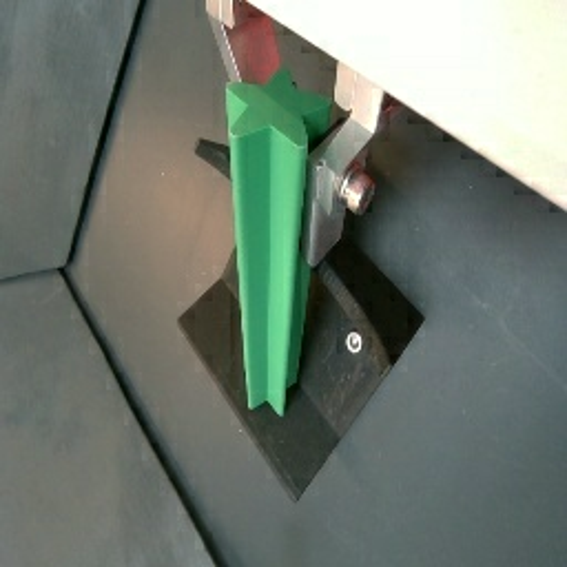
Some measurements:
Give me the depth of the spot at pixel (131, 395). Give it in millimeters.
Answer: approximately 339 mm
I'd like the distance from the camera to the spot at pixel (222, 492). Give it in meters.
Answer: approximately 0.285 m
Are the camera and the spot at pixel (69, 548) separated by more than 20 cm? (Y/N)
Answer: Y
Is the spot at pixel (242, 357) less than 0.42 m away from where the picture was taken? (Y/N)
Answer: Y
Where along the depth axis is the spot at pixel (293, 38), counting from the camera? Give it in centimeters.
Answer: approximately 21.9 cm
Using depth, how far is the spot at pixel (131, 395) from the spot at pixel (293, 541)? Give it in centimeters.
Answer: approximately 18.7 cm
